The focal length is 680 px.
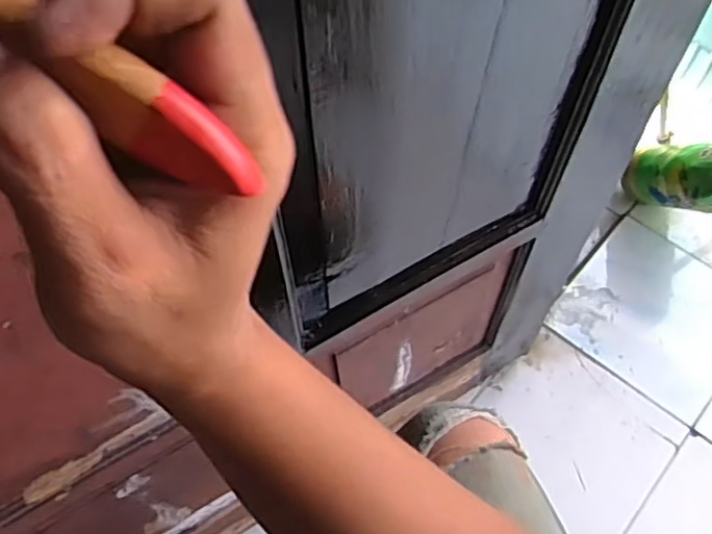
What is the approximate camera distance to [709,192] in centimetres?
101.1

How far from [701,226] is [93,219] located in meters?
1.309

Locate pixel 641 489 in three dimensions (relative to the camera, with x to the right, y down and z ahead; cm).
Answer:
(44.6, 34.8, 103.7)

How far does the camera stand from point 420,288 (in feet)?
2.166

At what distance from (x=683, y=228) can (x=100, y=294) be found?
1.319 m

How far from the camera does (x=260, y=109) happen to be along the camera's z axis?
0.165 m

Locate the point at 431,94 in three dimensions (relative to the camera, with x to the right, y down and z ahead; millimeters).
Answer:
(46, -104, 415)

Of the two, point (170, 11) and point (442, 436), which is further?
point (442, 436)

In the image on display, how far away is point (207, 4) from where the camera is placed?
14.9cm

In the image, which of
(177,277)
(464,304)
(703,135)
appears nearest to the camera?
(177,277)

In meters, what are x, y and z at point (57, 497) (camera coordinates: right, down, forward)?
(-0.241, 0.187, 0.560)

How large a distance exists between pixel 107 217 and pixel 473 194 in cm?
44.8

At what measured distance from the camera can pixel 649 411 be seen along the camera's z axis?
1.050 m

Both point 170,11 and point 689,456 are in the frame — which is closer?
point 170,11

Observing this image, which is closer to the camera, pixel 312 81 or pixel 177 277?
pixel 177 277

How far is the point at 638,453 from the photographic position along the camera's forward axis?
1.042 meters

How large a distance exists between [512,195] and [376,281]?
149 mm

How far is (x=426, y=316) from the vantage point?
2.421 ft

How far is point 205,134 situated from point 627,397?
41.15 inches

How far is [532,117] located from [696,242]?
881 millimetres

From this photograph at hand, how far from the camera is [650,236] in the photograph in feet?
4.083

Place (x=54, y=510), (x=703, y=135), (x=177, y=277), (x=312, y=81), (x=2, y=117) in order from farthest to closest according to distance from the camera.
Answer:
(x=703, y=135) > (x=54, y=510) > (x=312, y=81) > (x=177, y=277) > (x=2, y=117)

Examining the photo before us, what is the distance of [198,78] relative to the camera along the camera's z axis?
0.156 metres
